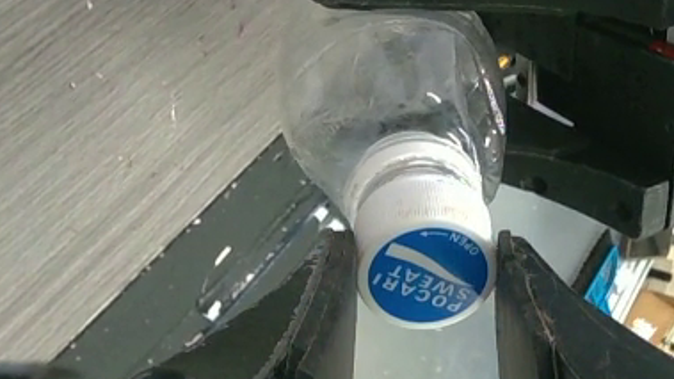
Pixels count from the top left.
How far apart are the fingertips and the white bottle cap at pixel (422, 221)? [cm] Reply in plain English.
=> Measured from the fingertips, the white bottle cap at pixel (422, 221) is 1.7 cm away.
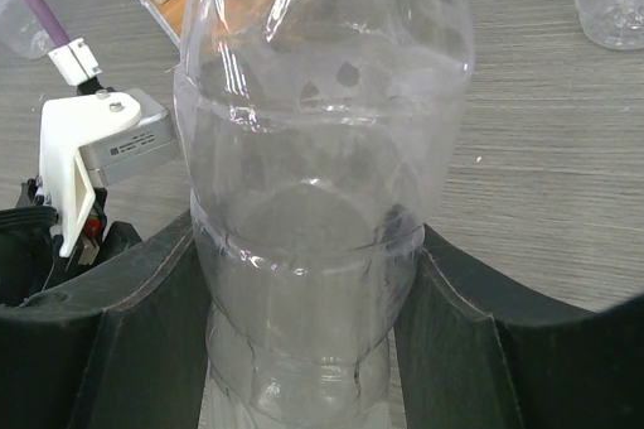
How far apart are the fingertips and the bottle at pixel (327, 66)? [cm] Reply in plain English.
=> Measured from the fingertips, the bottle at pixel (327, 66) is 7.9 cm away.
